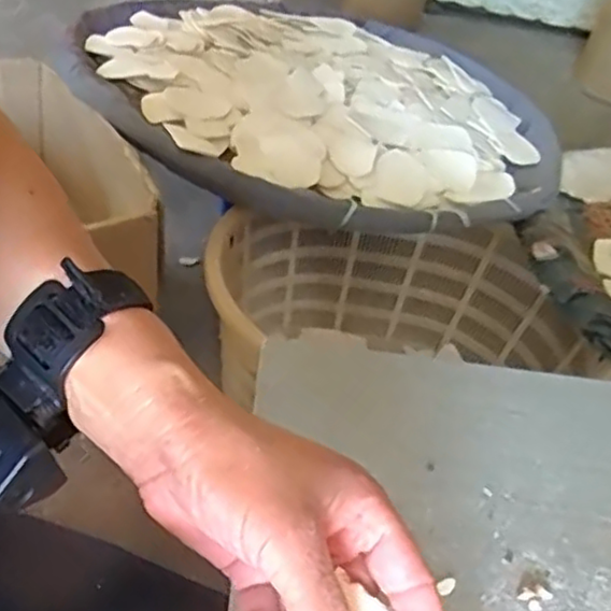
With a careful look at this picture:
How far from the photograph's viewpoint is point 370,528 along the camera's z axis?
28.3 centimetres

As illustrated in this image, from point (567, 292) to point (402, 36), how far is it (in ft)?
2.982

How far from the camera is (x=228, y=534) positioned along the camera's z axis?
258 millimetres

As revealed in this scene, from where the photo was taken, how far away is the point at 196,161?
3.427 feet

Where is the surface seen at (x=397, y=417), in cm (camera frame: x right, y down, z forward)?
(5.9, 7.3, 48.6)

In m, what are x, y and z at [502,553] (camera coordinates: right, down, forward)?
(0.108, 0.136, 0.422)

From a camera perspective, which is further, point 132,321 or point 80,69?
point 80,69

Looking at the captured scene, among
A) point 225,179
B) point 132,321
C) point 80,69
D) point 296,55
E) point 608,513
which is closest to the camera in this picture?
point 132,321

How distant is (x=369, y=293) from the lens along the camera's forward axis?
131.1 centimetres

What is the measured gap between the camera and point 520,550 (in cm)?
42.5

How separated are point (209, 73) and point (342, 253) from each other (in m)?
0.411

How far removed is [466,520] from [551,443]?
9.0cm

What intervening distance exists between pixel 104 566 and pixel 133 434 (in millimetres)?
193

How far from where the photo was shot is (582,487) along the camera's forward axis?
462 mm

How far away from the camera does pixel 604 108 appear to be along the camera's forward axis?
2467mm

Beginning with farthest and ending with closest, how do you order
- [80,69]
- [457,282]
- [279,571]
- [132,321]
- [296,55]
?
[296,55]
[457,282]
[80,69]
[132,321]
[279,571]

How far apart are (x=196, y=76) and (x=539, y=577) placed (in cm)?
107.6

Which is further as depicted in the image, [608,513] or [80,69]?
[80,69]

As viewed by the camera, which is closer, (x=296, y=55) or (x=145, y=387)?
(x=145, y=387)

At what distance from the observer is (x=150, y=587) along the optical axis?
1.424 ft

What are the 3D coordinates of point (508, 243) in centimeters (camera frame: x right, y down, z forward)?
(32.3, -10.2, 120.6)

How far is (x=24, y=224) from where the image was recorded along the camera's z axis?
308 mm

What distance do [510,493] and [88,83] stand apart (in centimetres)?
94.6
